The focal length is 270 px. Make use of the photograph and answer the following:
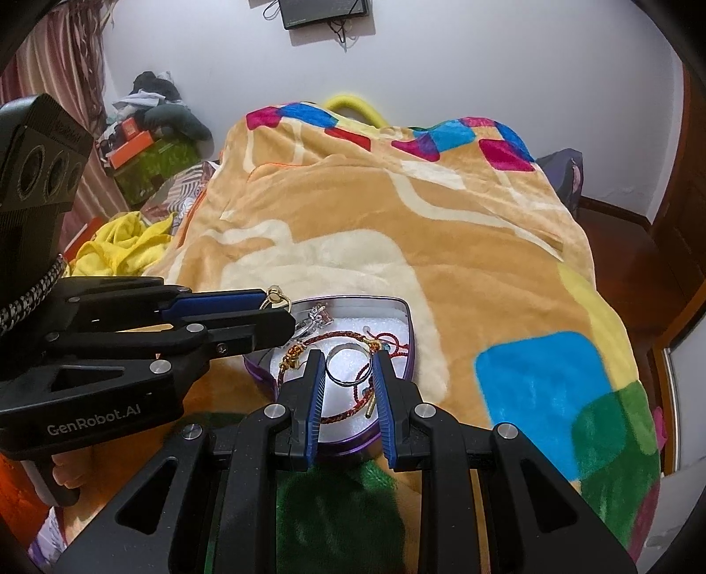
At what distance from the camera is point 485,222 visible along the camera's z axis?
0.781ft

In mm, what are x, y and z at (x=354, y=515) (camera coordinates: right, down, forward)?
(5, 108, 100)

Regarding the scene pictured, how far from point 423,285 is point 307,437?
155 mm

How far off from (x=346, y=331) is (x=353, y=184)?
183 millimetres

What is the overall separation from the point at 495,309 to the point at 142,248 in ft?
2.04

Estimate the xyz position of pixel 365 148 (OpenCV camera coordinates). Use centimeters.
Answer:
(4.6, -31.0, 53.1)

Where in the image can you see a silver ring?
[349, 364]

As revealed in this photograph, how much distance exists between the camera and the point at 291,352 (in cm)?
15.9

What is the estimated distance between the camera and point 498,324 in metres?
0.16

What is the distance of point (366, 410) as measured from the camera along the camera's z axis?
0.12m

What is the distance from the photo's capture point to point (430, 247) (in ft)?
0.74

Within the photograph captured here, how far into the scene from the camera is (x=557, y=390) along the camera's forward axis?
12.2cm

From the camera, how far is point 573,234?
324 millimetres

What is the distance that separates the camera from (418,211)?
0.814ft

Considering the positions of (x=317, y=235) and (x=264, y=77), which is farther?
(x=264, y=77)

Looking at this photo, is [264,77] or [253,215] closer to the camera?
[253,215]

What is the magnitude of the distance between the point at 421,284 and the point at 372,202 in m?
0.11

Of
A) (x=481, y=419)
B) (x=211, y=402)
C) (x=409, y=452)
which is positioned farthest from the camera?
(x=211, y=402)

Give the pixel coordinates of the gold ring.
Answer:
(276,299)

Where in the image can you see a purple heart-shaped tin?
(407,317)
